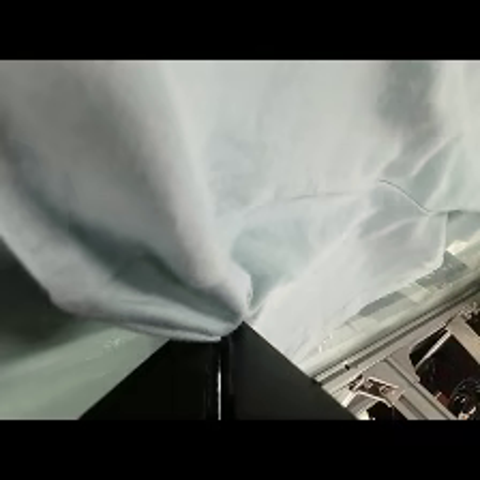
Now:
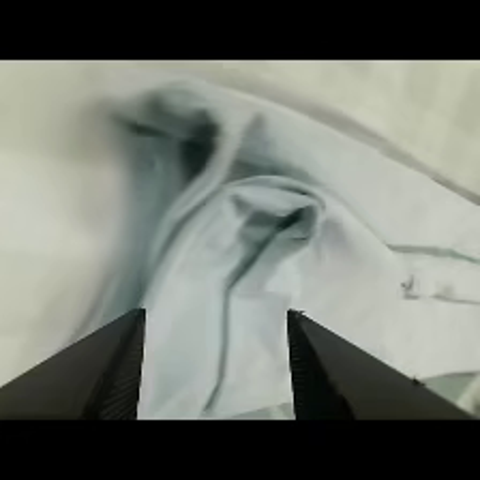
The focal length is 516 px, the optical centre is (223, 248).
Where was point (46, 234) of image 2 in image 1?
out of view
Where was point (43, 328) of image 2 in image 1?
out of view
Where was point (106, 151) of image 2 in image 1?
out of view
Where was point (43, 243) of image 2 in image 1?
out of view
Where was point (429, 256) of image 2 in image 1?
out of view
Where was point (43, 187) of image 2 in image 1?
out of view
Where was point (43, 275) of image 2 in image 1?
out of view
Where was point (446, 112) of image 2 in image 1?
out of view
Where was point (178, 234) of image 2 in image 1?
out of view
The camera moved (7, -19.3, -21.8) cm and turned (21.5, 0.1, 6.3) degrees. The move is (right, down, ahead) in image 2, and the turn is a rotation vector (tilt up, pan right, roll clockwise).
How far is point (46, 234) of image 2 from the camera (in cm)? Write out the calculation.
In image 1: out of view, so can't triangulate
Depth by eye ~ 20.6 cm
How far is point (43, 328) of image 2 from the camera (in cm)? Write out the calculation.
In image 1: out of view, so can't triangulate
Depth by eye ~ 22.1 cm
